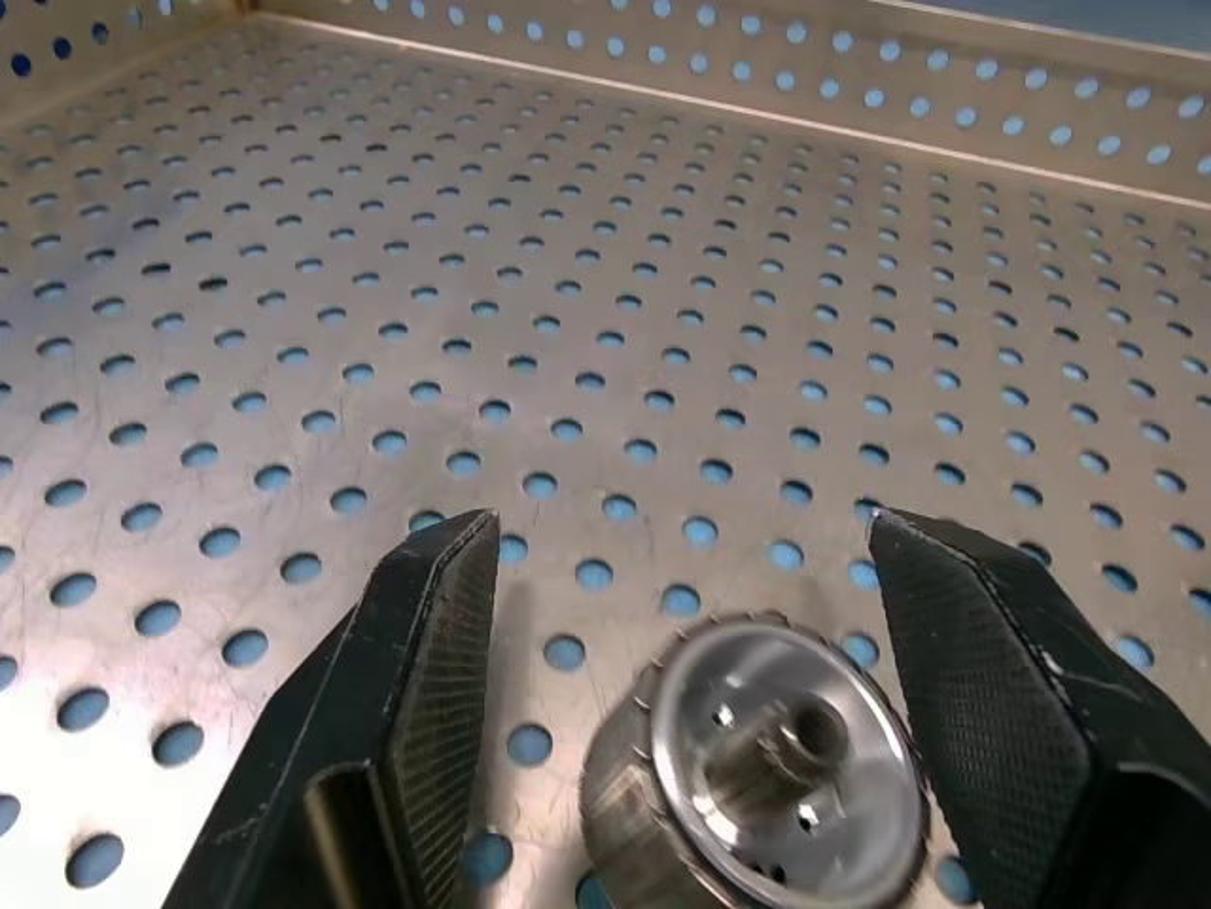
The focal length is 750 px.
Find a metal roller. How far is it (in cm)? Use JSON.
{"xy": [750, 781], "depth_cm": 7.9}
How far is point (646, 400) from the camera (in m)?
0.159
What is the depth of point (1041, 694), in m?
0.065
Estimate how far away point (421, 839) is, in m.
0.065
